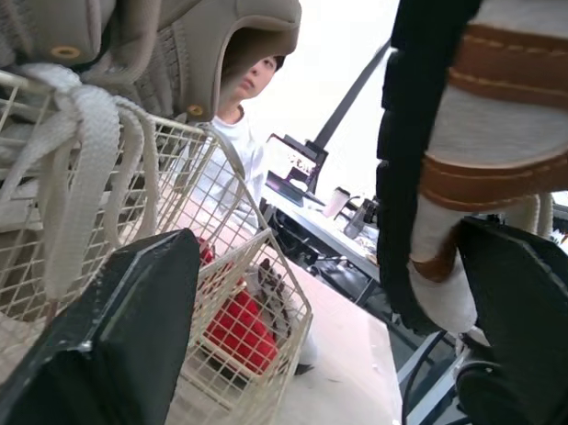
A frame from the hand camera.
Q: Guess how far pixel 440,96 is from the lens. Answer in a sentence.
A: I'd estimate 2.7 inches.
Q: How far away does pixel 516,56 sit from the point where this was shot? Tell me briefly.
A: Roughly 2.3 inches from the viewpoint.
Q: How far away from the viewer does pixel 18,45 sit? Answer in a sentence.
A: The depth is 4.2 inches.
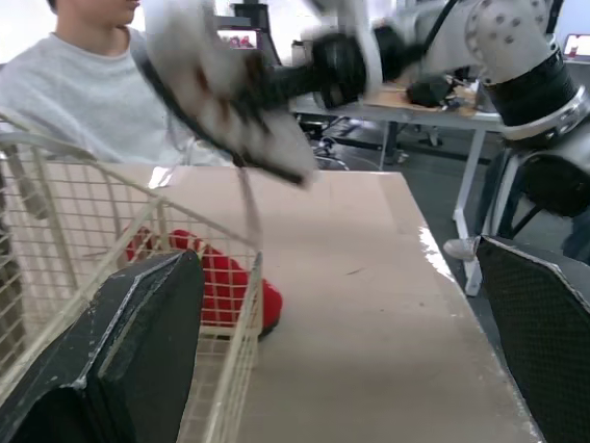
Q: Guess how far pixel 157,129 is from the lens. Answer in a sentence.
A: I'd estimate 34.9 inches.
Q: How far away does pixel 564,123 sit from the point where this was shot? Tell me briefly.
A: Roughly 12.5 inches from the viewpoint.
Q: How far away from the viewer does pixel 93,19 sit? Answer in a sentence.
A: The depth is 33.0 inches.
